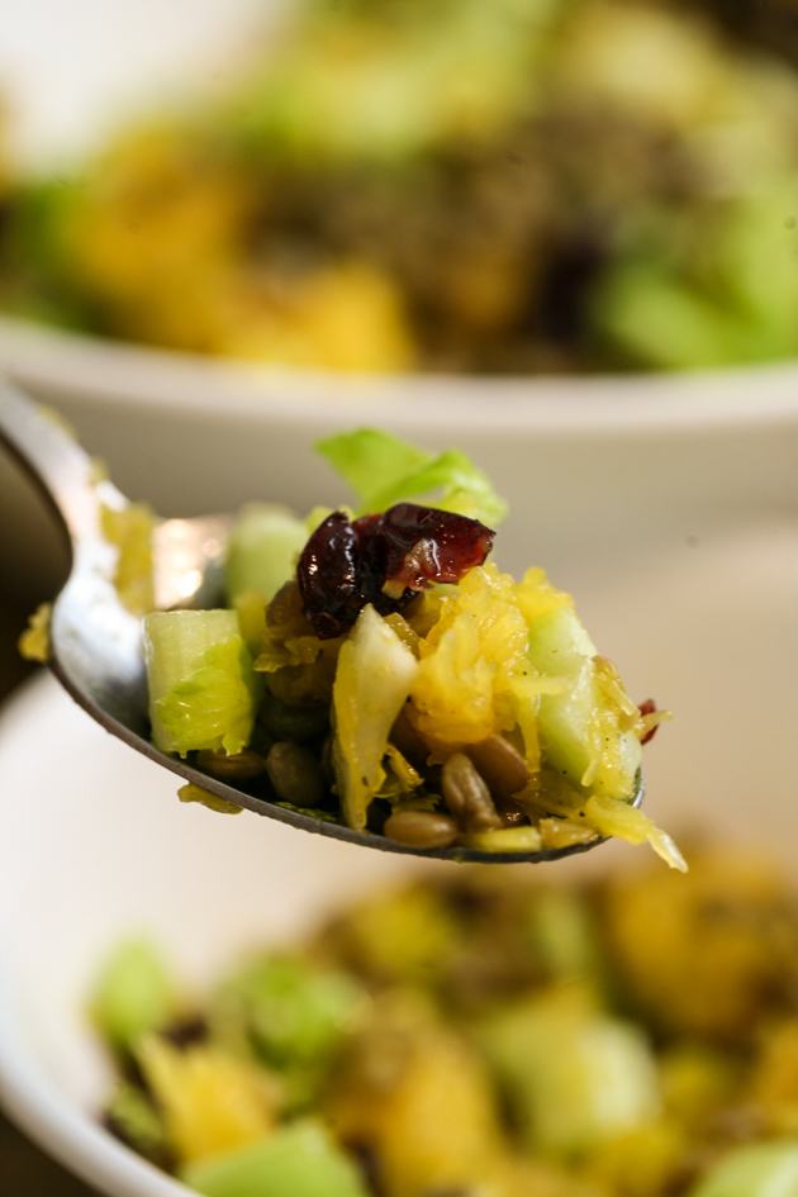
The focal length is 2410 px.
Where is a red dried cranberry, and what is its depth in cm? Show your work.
Position in the image: (383, 561)
Edge pixels: (302, 589), (489, 528)
Apparent span = √((489 - 302)² + (589 - 528)²) = 197 px
True span ≈ 1.8 cm
Depth = focal length × true span / apparent span = 2410 × 1.8 / 197 = 22.0 cm
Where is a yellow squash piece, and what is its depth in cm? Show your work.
Position in the image: (207, 1097)
Edge pixels: (138, 1051), (262, 1135)
Apparent span = √((262 - 138)² + (1135 - 1051)²) = 150 px
True span ≈ 1.7 cm
Depth = focal length × true span / apparent span = 2410 × 1.7 / 150 = 27.3 cm
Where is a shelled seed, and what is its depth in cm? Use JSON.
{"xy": [468, 794], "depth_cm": 21.8}
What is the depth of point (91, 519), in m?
0.267
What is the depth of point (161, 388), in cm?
35.5
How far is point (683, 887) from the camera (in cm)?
31.6
